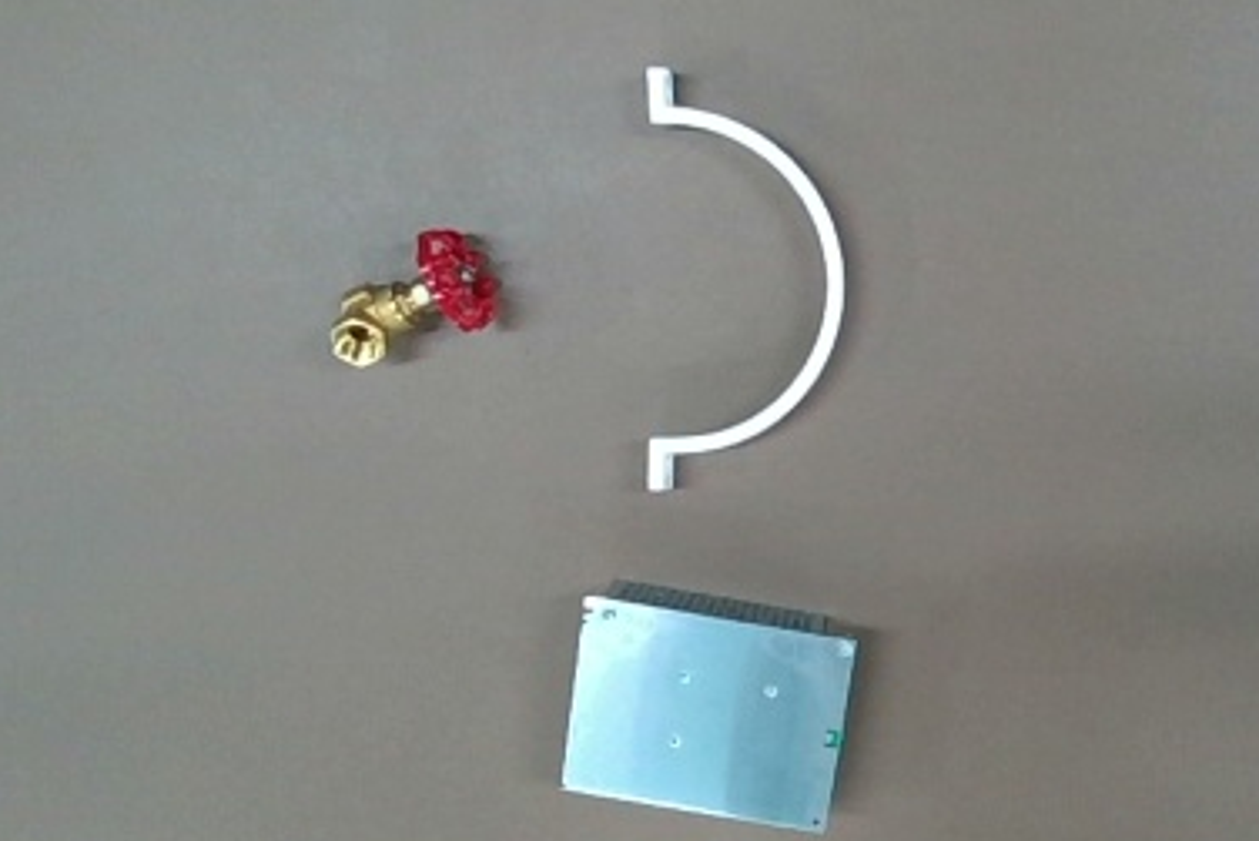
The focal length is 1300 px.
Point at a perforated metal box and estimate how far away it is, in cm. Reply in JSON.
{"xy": [708, 698], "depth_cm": 62.0}
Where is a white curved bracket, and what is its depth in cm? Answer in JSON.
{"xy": [664, 112], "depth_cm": 60.4}
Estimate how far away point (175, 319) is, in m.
0.648
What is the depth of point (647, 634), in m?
0.617
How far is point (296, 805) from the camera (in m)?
0.679
